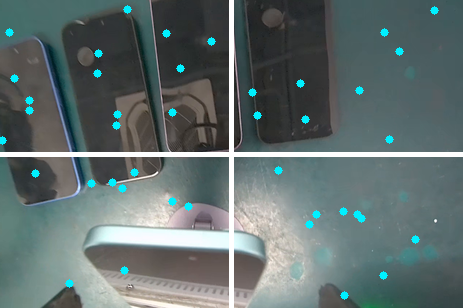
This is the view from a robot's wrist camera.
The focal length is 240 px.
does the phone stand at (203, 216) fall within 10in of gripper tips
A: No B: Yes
B
